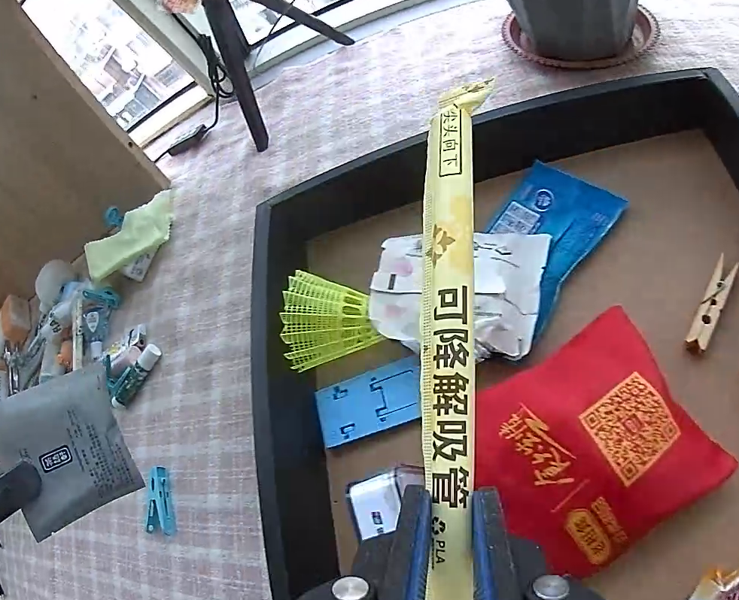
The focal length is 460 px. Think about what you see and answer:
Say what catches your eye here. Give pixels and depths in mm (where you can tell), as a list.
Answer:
- wooden clothespin (713, 302): 194 mm
- blue sachet (562, 216): 252 mm
- blue flat phone stand (366, 407): 258 mm
- crumpled white wrapper (501, 298): 235 mm
- yellow plastic shuttlecock (325, 321): 255 mm
- flat grey foil sachet (61, 445)

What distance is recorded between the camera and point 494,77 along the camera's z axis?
1.112ft

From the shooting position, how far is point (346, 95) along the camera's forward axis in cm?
40.7

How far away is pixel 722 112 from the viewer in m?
0.21

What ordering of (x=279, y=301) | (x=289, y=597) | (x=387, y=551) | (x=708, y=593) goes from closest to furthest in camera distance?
(x=387, y=551) → (x=708, y=593) → (x=289, y=597) → (x=279, y=301)

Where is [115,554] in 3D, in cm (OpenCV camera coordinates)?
(-24.2, 21.0, 32.7)

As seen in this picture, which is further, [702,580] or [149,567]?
[149,567]

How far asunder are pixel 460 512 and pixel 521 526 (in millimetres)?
89

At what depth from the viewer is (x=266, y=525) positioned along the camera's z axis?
8.56 inches

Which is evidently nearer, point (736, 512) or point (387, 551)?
point (387, 551)

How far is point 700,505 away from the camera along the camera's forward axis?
163mm

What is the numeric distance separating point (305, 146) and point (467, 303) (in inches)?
12.61

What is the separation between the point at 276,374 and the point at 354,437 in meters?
0.06

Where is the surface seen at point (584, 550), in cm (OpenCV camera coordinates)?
(9.0, 10.6, 16.1)

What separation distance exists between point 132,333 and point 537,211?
36.1cm

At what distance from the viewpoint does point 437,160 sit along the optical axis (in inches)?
5.54

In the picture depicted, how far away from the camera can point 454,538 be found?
0.10 m

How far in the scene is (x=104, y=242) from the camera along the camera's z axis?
0.43 meters
